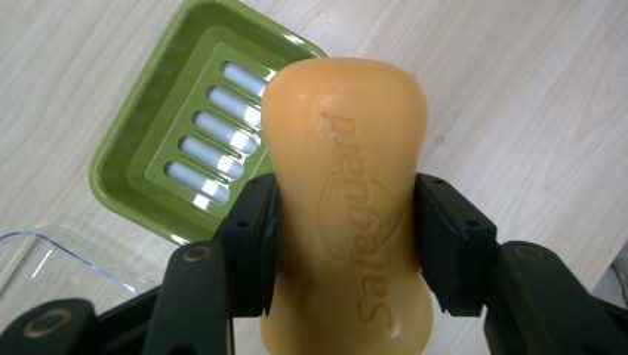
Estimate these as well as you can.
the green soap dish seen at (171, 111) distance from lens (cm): 18.6
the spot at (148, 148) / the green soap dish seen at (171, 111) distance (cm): 2.5
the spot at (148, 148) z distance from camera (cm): 18.4
